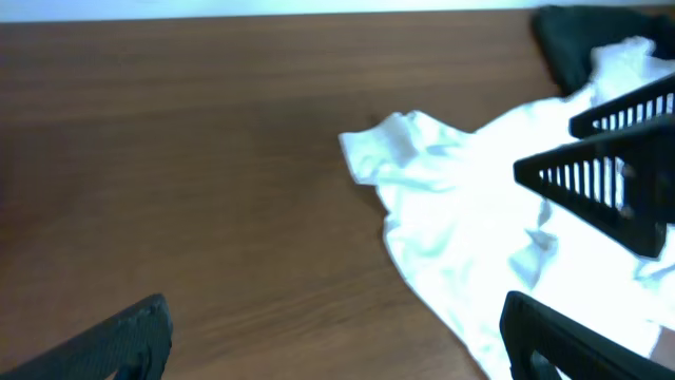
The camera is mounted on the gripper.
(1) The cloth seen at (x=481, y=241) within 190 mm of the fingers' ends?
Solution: no
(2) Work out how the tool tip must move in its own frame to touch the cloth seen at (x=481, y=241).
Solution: right: 167 mm, down: 155 mm, forward: 261 mm
